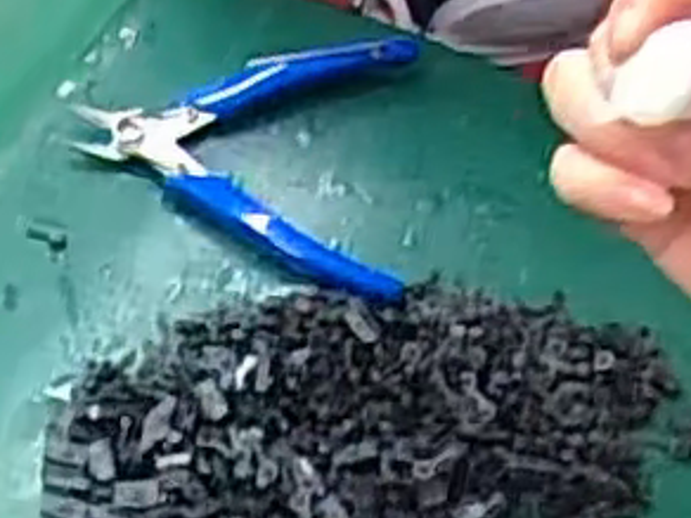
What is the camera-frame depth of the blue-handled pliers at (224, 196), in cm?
51.7
